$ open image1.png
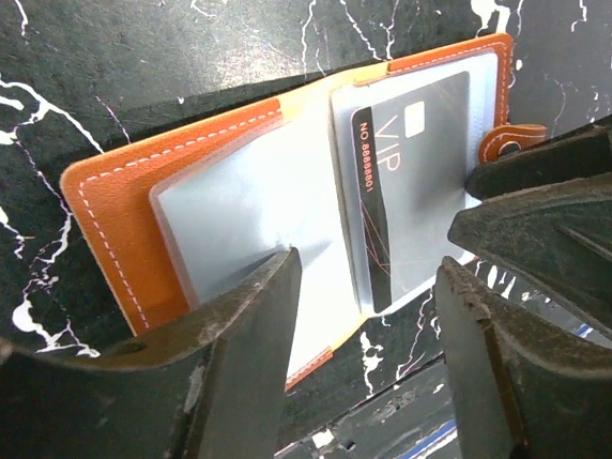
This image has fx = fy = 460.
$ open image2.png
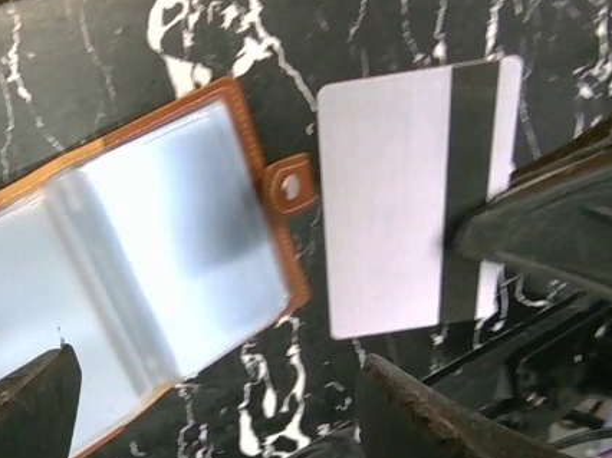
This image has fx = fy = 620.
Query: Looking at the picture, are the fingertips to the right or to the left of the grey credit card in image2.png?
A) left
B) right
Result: A) left
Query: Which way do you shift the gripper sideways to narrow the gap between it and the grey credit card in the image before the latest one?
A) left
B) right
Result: B) right
